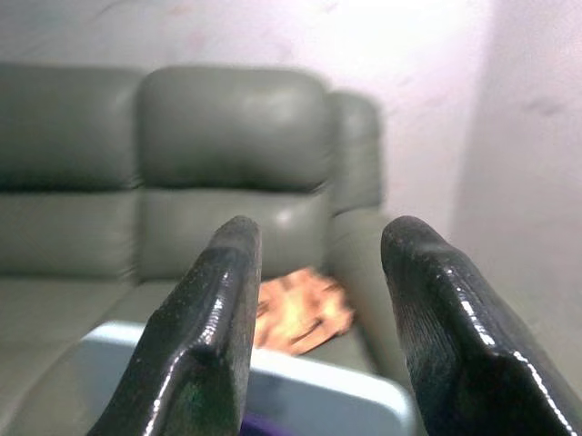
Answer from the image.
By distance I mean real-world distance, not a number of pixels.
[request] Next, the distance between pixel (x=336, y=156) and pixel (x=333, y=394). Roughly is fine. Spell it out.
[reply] seven hundred three millimetres
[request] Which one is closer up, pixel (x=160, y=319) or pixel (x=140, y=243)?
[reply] pixel (x=160, y=319)
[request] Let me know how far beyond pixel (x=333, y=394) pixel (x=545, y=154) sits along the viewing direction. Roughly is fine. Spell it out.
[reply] five hundred forty millimetres
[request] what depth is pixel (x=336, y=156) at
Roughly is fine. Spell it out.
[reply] nine hundred seventy-four millimetres
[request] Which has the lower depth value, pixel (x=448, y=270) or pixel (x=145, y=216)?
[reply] pixel (x=448, y=270)
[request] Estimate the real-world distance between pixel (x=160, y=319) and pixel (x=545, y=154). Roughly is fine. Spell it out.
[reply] one thousand fifty-nine millimetres
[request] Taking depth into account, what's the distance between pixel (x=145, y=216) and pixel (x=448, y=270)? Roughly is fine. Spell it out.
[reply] nine hundred forty-nine millimetres
